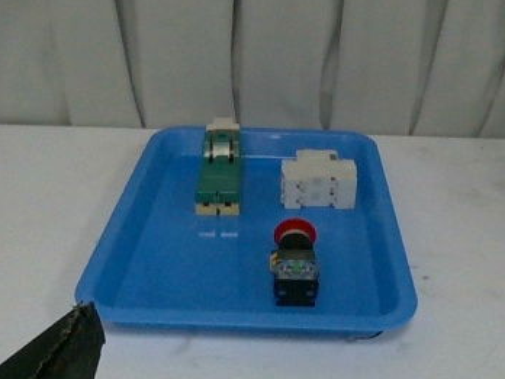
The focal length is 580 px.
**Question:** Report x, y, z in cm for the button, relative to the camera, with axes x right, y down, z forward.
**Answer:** (1.7, 5.7, 47.8)

